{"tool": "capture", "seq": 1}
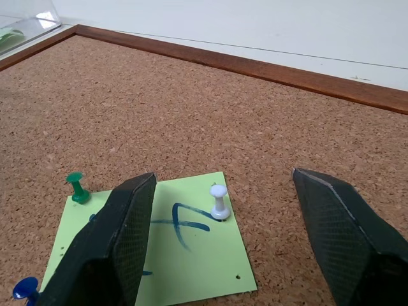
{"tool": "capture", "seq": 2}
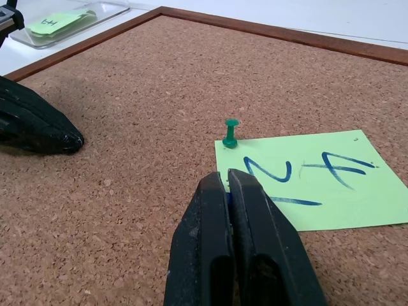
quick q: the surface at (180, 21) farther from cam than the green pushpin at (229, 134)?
yes
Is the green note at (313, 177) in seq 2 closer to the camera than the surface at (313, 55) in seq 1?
yes
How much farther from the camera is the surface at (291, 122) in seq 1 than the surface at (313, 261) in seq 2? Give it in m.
0.048
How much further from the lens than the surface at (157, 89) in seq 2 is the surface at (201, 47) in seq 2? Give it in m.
0.040
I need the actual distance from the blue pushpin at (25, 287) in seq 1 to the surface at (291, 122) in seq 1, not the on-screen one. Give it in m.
0.132
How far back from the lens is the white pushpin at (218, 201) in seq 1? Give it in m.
0.096
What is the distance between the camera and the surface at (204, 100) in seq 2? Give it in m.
0.161
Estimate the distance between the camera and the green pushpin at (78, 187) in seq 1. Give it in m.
0.111
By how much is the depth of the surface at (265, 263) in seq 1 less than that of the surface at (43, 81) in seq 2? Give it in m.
0.118
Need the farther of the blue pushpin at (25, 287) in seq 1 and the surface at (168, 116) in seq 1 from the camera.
surface at (168, 116) in seq 1
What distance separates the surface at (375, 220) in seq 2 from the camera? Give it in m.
0.095
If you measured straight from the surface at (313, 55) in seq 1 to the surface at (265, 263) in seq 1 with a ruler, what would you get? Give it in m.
0.181
